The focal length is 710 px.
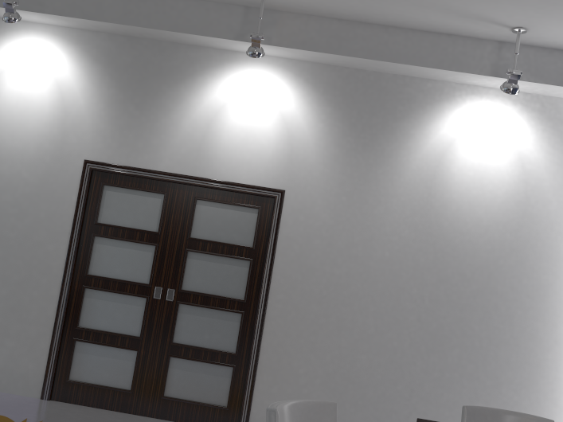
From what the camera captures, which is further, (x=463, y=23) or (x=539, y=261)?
(x=539, y=261)

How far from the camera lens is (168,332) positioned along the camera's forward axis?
5.95 m

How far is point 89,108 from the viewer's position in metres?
6.11

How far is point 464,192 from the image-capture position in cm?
600

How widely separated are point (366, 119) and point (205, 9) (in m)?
1.65

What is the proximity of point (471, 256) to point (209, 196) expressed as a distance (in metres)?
2.27

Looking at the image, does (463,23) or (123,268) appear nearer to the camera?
(463,23)

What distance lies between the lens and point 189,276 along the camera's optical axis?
6.01 meters

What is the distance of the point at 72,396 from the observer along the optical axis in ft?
19.4

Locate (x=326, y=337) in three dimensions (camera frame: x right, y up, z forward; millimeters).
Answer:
(377, -1058, 5914)

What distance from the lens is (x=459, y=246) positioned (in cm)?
596

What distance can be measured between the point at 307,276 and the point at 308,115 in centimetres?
138

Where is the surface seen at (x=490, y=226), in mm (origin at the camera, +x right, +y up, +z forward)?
(1752, -129, 5970)

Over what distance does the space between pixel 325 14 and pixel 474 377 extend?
3220 mm

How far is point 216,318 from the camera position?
19.6 feet

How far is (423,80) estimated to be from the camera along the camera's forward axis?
609cm

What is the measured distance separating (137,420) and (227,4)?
138 inches

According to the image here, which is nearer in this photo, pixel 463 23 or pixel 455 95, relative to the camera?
pixel 463 23

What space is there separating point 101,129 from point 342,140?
2087 mm

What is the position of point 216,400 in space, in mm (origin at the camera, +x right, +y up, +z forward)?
(-548, -1589, 5918)

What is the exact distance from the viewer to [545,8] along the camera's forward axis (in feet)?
16.5
